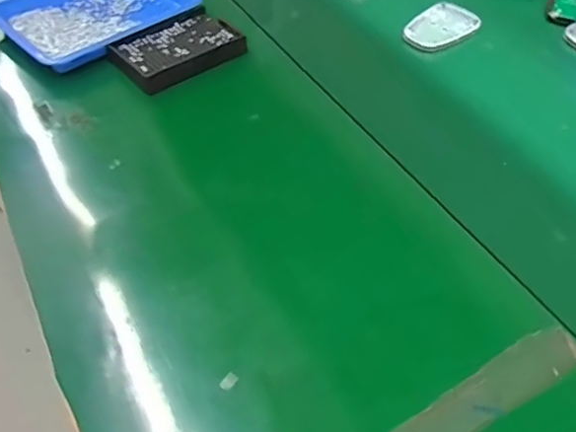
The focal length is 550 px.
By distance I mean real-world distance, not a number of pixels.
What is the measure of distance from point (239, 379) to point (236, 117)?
11.24 inches

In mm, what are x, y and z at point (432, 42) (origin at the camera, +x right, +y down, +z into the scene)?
(183, -219, 678)

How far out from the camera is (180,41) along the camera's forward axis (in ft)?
2.188

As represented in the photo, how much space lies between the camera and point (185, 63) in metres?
0.628

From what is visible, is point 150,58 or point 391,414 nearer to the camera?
point 391,414

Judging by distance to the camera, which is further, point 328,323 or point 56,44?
point 56,44

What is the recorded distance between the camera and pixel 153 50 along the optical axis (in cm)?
65.1

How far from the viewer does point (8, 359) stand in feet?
5.041

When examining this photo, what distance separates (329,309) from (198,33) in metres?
0.410

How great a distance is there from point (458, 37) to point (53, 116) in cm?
49.1

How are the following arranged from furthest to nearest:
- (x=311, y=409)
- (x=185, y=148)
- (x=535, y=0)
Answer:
(x=535, y=0), (x=185, y=148), (x=311, y=409)

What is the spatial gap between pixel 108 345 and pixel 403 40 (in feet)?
1.634

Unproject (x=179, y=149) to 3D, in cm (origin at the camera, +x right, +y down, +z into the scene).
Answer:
(-10.7, -6.6, 54.4)

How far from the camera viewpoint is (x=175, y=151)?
0.543m

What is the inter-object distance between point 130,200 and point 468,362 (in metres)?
0.329

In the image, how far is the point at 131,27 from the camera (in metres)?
0.679

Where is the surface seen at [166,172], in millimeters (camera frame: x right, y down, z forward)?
(-117, -42, 530)

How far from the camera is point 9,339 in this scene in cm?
152.6

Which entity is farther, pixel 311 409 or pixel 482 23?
pixel 482 23

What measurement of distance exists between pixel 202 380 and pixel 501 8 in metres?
0.638

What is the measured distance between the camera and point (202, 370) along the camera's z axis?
401mm

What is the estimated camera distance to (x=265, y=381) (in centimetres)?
39.9

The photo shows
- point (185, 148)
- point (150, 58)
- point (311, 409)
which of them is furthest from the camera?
point (150, 58)
